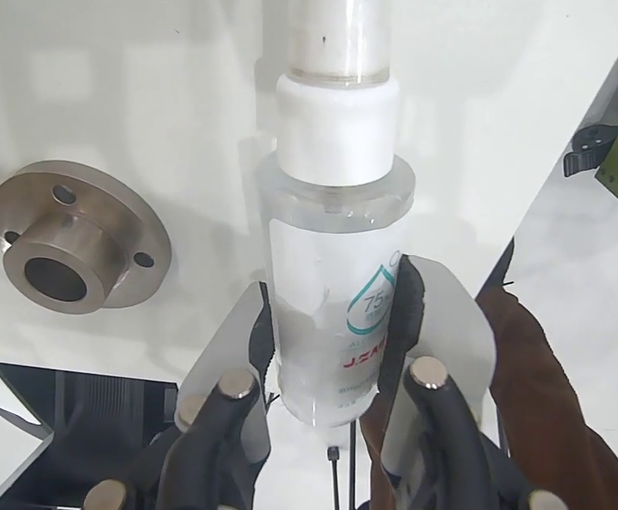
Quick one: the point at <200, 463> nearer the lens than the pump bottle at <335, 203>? yes
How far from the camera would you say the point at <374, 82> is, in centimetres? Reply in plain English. The distance from the camera to the point at <374, 82> is 8 cm.
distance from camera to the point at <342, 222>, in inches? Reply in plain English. Along the camera's viewing axis, the point at <342, 222> is 3 in out.
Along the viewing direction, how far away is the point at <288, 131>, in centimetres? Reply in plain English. Looking through the camera, the point at <288, 131> is about 8 cm away.
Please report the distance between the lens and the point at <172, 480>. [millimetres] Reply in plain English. From the lens, the point at <172, 480> is about 65 mm away.
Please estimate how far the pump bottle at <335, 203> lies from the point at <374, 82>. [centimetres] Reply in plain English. The vector from the pump bottle at <335, 203> to the point at <374, 82> has a length of 3 cm.
